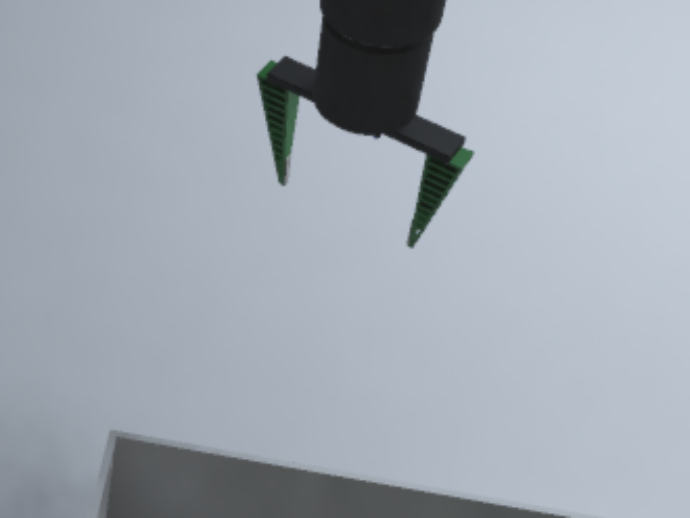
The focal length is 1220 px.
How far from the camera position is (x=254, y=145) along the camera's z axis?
113.4cm

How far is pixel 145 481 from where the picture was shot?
2.192ft

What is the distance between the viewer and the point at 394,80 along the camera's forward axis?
639 millimetres

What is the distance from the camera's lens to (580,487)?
2.843 feet

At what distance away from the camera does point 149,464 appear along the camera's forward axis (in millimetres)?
660

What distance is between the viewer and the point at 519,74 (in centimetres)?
135.5
